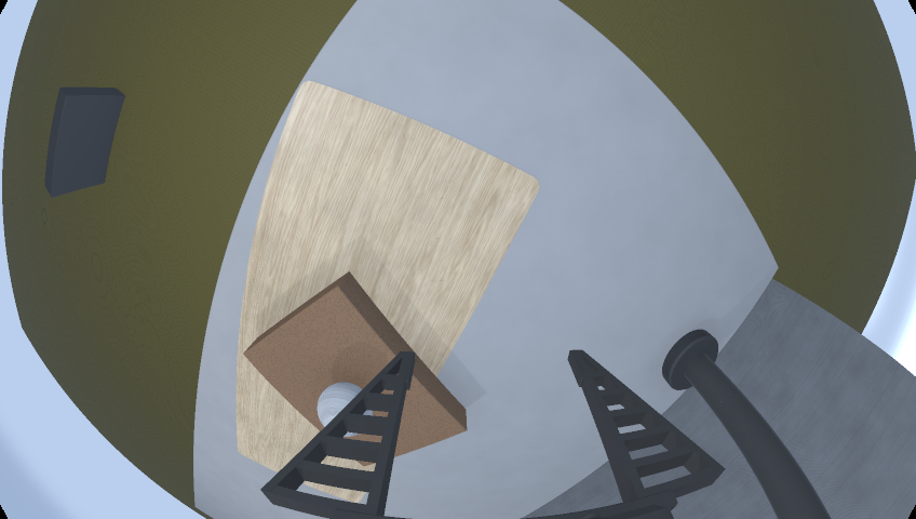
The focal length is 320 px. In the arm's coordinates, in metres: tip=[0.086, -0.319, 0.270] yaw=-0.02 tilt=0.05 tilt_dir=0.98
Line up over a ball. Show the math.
Ball: at (337, 402)
Spot straight below the gripper: (472, 244)
Gap right in the picture: about -0.124 m
Gap up in the picture: about -0.125 m
Picture right, in the arm's axes = (cos(yaw), sin(yaw)) = (cos(-0.02), sin(-0.02)) = (1.000, -0.020)
Picture up, in the arm's axes = (-sin(yaw), cos(yaw)) = (0.020, 1.000)
Move = gap right * picture right + gap up * picture up = -0.124 * (1.000, -0.020) + (-0.125) * (0.020, 1.000) = (-0.127, -0.123) m
Target = tip + move = (0.086, -0.319) + (-0.127, -0.123) = (-0.041, -0.442) m
Length of the move = sqrt((-0.127)^2 + (-0.123)^2) = 0.177 m
Lined up to begin with (within 0.02 m)? 0.177 >= 0.02, so no
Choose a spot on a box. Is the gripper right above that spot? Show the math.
Box: at (354, 356)
Spot straight below the gripper: (472, 244)
Gap right in the picture: about -0.113 m
Gap up in the picture: about -0.101 m
Picture right, in the arm's axes = (cos(yaw), sin(yaw)) = (cos(-0.02), sin(-0.02)) = (1.000, -0.020)
Picture up, in the arm's axes = (-sin(yaw), cos(yaw)) = (0.020, 1.000)
Move = gap right * picture right + gap up * picture up = -0.113 * (1.000, -0.020) + (-0.101) * (0.020, 1.000) = (-0.115, -0.099) m
Target = tip + move = (0.086, -0.319) + (-0.115, -0.099) = (-0.029, -0.418) m
Length of the move = sqrt((-0.115)^2 + (-0.099)^2) = 0.152 m
Lined up (within 0.02 m)? 0.152 >= 0.02, so no
